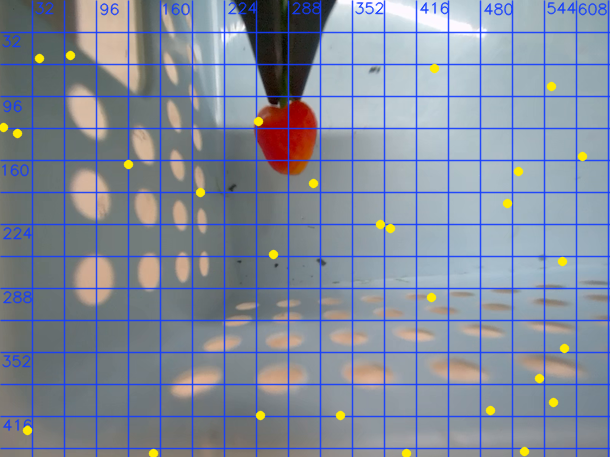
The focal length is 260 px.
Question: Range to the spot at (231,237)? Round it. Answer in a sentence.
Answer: The spot at (231,237) has a depth from the camera of 0.12 metres.

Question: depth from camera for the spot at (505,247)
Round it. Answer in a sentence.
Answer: In camera coordinates, the spot at (505,247) has a depth of 0.11 metres.

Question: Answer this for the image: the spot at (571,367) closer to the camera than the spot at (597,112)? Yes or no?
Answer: Yes

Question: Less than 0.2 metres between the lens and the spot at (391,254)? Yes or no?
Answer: Yes

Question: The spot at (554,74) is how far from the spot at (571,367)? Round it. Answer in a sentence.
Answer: distance from the spot at (571,367) to the spot at (554,74) is roughly 0.13 metres

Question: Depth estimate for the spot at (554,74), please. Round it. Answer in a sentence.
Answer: As far as I can tell, the spot at (554,74) is 0.12 metres from the camera.

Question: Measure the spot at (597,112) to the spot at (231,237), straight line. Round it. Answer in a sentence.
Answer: The actual distance between the spot at (597,112) and the spot at (231,237) is close to 0.17 metres.

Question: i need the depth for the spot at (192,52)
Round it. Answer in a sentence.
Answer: The picture puts the spot at (192,52) at a depth of 0.10 metres.

